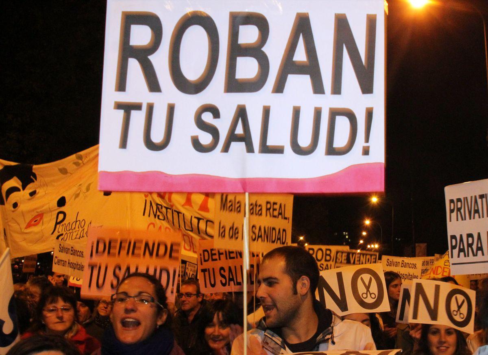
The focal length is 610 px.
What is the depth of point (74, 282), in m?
10.80
